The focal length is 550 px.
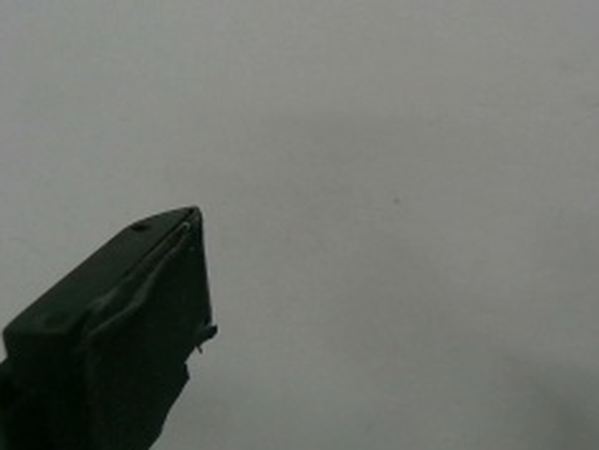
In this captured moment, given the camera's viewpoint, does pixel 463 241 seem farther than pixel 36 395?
Yes

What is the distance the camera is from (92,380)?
0.067 meters

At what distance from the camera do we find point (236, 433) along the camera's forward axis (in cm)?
13.0

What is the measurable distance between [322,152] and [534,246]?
67 millimetres

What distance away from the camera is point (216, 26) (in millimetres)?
201

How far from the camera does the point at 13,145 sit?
0.607ft

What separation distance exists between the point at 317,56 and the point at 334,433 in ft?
0.395

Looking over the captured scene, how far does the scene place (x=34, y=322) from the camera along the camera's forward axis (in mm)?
68

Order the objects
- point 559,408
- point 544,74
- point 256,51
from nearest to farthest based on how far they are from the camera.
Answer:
point 559,408 → point 544,74 → point 256,51

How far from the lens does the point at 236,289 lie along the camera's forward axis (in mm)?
147

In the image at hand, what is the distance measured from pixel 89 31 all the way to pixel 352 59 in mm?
96

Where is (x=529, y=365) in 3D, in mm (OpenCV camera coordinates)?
(55, 34, 126)

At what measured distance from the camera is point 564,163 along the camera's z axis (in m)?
0.151

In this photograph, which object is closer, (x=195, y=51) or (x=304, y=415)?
(x=304, y=415)

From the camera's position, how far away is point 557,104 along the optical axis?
162mm

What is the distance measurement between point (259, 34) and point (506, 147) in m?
0.096

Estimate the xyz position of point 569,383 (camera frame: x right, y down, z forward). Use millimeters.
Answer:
(64, 38, 122)

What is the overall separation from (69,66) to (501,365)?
170mm

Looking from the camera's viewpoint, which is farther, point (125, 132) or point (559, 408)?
point (125, 132)

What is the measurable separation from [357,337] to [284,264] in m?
0.028

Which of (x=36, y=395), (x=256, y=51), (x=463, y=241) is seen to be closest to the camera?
(x=36, y=395)

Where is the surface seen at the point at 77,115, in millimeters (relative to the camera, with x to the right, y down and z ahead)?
(-70, -35, 188)

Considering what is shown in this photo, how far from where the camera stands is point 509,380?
12.5 cm
